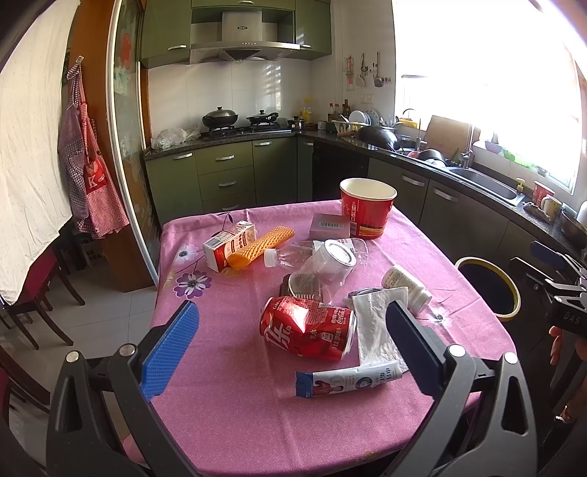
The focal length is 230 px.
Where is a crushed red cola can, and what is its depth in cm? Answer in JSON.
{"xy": [308, 328], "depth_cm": 23.9}
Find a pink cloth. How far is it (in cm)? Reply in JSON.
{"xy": [229, 404], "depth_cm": 20.2}
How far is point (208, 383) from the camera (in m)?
0.223
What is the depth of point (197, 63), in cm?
149.4
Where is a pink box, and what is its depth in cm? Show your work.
Location: (327, 226)
Edges: (310, 226), (349, 226)
Span in the image = 349 - 310 = 39 px
True span ≈ 7.7 cm
Distance from the camera = focal length × true span / span in the image = 230 × 7.7 / 39 = 45.4 cm
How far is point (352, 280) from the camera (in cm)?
38.3
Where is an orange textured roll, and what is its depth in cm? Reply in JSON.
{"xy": [239, 259], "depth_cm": 37.8}
